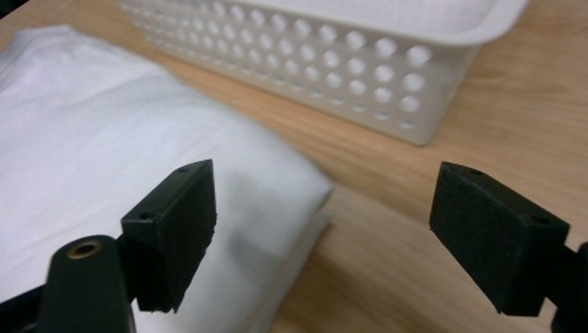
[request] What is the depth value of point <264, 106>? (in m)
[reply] 0.225 meters
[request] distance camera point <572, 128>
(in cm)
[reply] 17.3 centimeters
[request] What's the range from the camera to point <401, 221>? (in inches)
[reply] 6.4 inches
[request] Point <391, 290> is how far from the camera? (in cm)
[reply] 14.5 centimeters
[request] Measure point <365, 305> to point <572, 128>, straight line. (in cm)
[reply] 15.7 centimeters
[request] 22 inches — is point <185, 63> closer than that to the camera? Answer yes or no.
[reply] Yes
